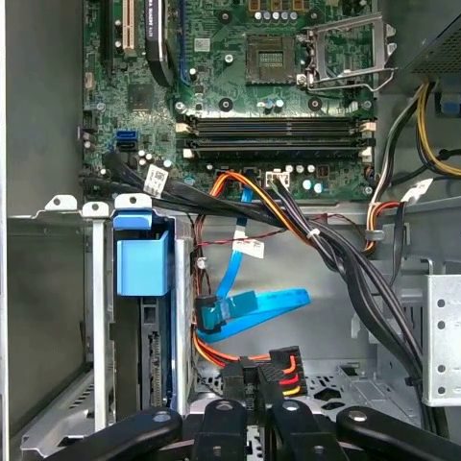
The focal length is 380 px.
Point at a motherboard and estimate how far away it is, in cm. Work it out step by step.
Location: (197, 91)
Edge pixels: (84, 100), (374, 100)
Size in pixels = 374 - 84 = 290 px
Real size ≈ 24.3 cm
Depth = focal length · real size / size in pixels = 380 · 24.3 / 290 = 31.8 cm
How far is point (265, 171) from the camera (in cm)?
31.0
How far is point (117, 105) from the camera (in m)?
0.319
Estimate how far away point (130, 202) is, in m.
0.178
